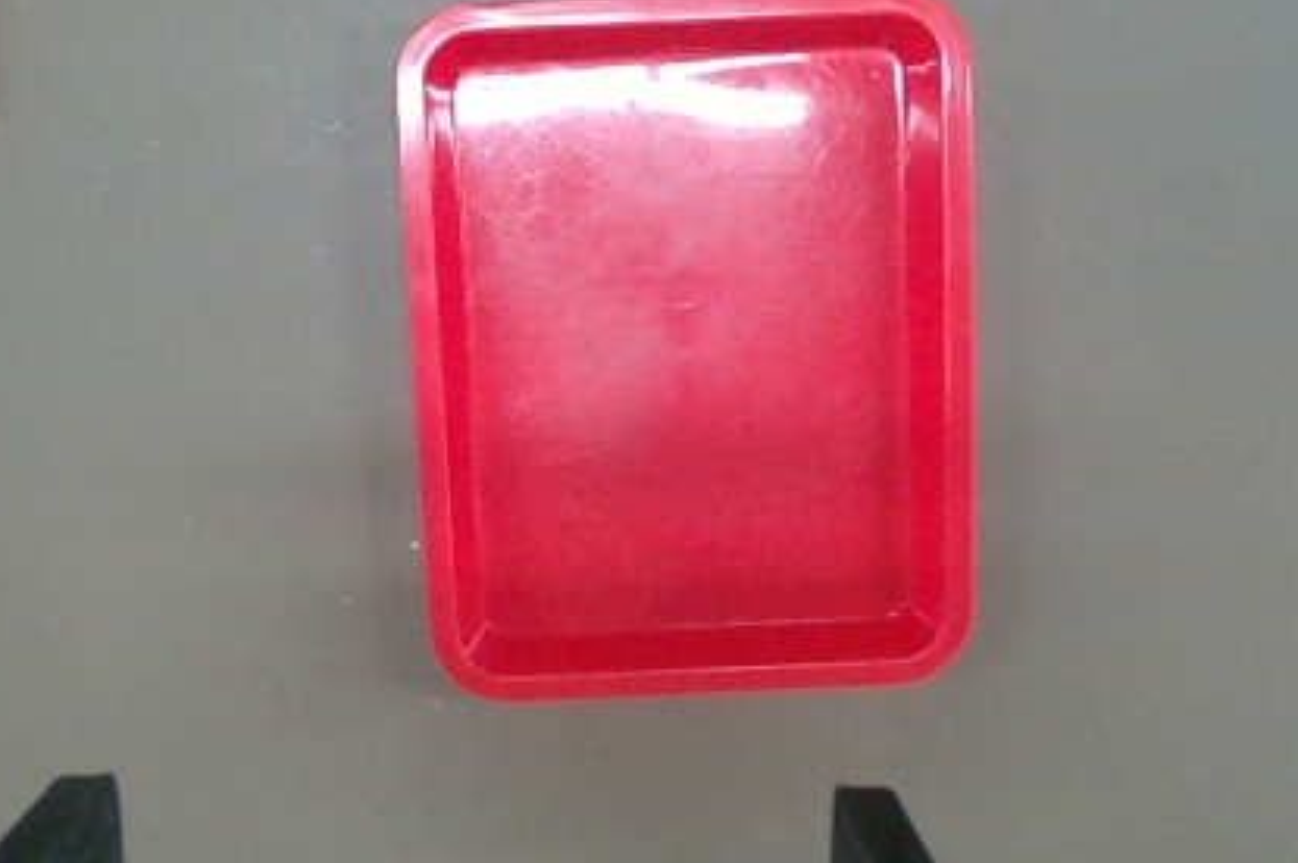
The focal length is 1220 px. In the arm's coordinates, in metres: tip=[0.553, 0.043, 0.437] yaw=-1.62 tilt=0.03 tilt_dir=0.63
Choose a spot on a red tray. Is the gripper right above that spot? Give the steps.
Red tray: at (689, 386)
Where the gripper would land: (554, 408)
Gap right in the picture: about 0.068 m
Gap up in the picture: about 0.010 m
Picture right, in the arm's axes = (cos(yaw), sin(yaw)) = (cos(-1.62), sin(-1.62)) = (-0.049, -0.999)
Picture up, in the arm's axes = (-sin(yaw), cos(yaw)) = (0.999, -0.049)
Move = gap right * picture right + gap up * picture up = 0.068 * (-0.049, -0.999) + 0.010 * (0.999, -0.049) = (0.007, -0.068) m
Target = tip + move = (0.553, 0.043) + (0.007, -0.068) = (0.560, -0.025) m
Length of the move = sqrt(0.007^2 + (-0.068)^2) = 0.068 m
Lined up (within 0.02 m)? 0.068 >= 0.02, so no
